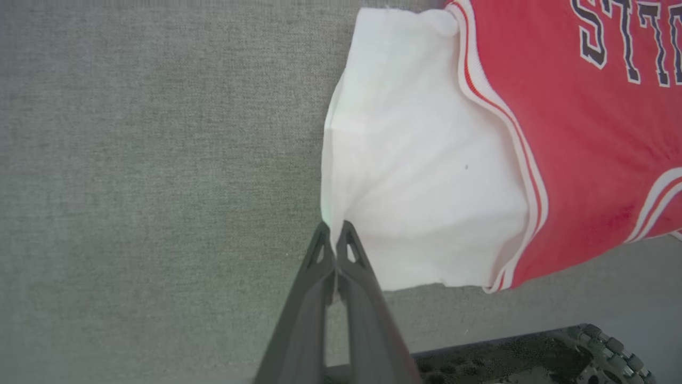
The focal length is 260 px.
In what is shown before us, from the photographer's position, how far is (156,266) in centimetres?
12.9

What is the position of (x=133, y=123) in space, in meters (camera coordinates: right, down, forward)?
(-0.100, -0.030, 0.123)

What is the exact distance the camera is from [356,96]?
0.129 metres

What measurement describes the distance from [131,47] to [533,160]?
8.40 inches

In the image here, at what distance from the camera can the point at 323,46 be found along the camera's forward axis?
0.130m

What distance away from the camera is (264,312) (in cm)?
13.8

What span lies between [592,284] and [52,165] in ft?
1.101

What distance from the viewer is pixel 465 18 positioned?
0.131 m

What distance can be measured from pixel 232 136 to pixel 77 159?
7.6cm

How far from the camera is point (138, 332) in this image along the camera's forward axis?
13.2cm

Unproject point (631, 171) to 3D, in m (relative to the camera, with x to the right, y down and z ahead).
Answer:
(0.184, -0.009, 0.155)

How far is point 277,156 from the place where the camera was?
13.1cm

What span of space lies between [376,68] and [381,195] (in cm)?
6.3

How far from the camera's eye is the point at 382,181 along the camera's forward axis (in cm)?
13.0

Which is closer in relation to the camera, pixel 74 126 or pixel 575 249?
pixel 74 126

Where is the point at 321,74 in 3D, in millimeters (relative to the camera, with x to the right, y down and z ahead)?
(-10, -56, 131)

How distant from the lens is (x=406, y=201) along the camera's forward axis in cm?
13.2

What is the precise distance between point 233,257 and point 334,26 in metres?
0.128
